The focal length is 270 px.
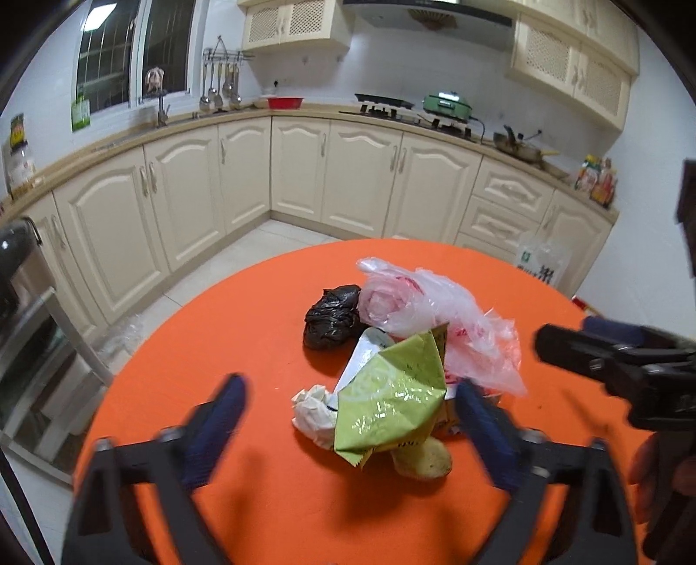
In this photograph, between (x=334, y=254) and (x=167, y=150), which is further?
(x=167, y=150)

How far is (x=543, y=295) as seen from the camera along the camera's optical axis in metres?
0.399

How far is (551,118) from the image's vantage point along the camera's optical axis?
108.9cm

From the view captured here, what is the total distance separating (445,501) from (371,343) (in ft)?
0.477

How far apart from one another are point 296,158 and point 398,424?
160.4 centimetres

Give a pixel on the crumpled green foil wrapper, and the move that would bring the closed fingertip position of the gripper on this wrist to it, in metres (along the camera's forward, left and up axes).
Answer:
(392,396), offset (-0.014, -0.018, -0.009)

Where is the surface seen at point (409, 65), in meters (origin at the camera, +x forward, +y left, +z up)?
(1.270, -0.370, 1.472)

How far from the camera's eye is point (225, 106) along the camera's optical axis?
59.19 inches

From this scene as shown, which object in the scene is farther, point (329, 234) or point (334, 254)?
point (329, 234)

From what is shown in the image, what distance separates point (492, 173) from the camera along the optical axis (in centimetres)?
108.2

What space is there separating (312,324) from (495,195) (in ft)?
4.103

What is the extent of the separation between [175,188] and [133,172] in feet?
0.894

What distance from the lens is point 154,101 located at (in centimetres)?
101.9

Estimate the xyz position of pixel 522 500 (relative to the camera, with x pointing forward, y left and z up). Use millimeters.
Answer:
(48, -45, -54)

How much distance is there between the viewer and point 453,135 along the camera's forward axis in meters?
1.104

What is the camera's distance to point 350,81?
146.2 centimetres

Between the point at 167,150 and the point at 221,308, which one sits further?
the point at 167,150

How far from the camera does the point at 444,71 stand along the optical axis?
1.218m
